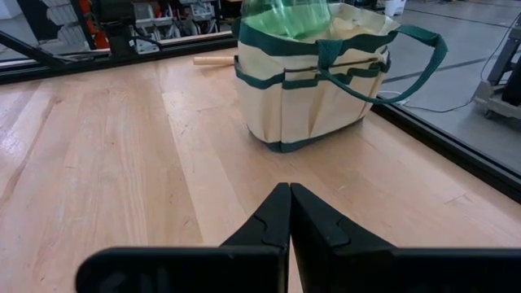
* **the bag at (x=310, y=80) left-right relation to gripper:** right
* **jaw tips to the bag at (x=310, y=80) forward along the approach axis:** 18.1 cm
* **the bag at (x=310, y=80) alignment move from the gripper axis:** 3.9 cm right / 2.6 cm up
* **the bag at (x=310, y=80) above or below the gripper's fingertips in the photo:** above
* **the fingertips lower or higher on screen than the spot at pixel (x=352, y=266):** higher
